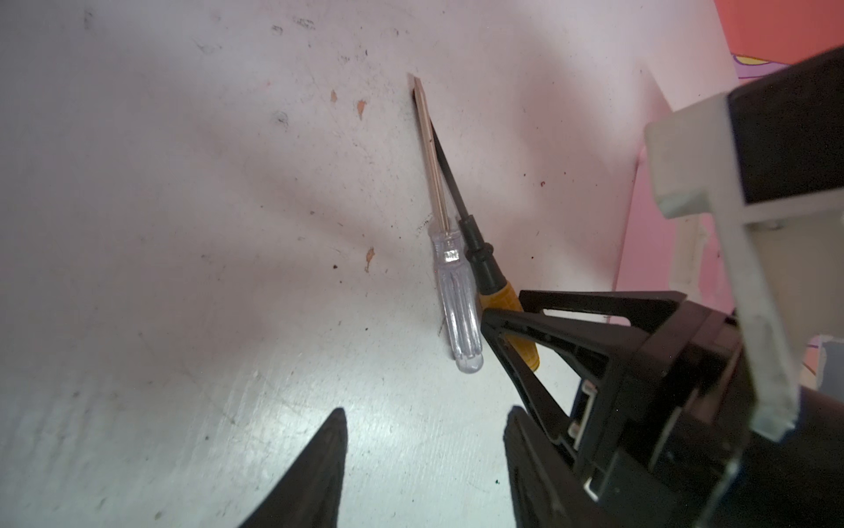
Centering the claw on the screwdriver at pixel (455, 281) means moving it 0.018 m to the right and 0.006 m up.
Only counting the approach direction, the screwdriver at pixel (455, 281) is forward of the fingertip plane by 0.076 m.
